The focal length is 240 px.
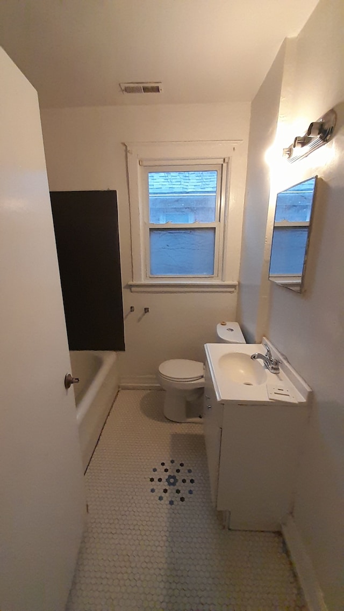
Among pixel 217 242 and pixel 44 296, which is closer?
pixel 44 296

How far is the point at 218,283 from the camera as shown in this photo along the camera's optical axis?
7.14 ft

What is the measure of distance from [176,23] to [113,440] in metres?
2.51

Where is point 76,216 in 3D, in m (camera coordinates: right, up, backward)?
(-0.82, 0.76, -2.08)

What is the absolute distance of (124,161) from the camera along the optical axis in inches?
78.4

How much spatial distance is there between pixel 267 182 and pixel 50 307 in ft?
4.77

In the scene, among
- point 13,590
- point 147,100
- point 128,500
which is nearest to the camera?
point 13,590

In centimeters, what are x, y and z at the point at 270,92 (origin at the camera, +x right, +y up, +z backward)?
(59, 129, -147)

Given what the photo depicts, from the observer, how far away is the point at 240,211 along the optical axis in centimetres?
204

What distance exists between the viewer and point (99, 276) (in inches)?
86.5

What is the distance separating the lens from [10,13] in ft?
3.64

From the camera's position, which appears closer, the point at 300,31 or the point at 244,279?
the point at 300,31

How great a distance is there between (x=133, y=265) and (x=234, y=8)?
1.59 meters

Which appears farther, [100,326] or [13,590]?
[100,326]

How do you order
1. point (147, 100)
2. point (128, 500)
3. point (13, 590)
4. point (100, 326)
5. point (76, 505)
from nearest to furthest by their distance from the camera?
point (13, 590) → point (76, 505) → point (128, 500) → point (147, 100) → point (100, 326)

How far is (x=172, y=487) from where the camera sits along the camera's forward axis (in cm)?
148

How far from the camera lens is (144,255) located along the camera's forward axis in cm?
221

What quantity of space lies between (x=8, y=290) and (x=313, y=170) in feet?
4.16

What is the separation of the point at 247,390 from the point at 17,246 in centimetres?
109

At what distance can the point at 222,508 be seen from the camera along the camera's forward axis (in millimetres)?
1229

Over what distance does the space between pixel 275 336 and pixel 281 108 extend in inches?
50.0

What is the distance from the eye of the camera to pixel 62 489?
3.04ft

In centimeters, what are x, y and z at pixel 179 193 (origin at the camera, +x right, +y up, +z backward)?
(7, 97, -210)
